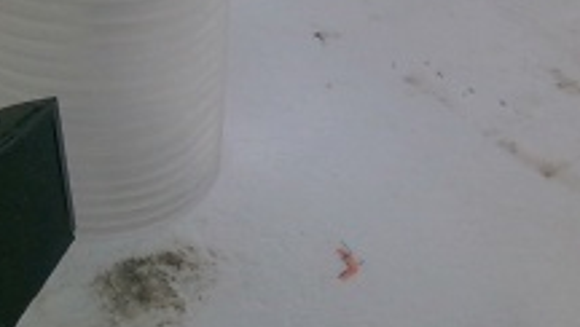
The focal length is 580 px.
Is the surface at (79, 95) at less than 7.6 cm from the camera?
No.

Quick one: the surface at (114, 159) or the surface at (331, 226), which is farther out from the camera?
The surface at (331, 226).

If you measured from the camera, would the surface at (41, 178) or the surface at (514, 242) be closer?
The surface at (41, 178).

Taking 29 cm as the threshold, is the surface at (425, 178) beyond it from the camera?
No.

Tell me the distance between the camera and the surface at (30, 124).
8.3 cm.

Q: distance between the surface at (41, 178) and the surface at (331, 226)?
10.8 cm.

